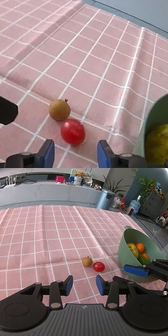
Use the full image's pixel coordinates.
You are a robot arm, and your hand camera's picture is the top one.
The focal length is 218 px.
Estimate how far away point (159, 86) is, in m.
0.356
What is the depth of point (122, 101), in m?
0.300
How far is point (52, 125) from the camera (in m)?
0.250
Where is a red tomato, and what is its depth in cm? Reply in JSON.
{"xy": [72, 131], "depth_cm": 22.7}
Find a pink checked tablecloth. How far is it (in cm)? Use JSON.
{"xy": [50, 37], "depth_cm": 37.6}
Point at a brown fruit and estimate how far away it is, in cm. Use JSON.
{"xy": [59, 110], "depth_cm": 24.4}
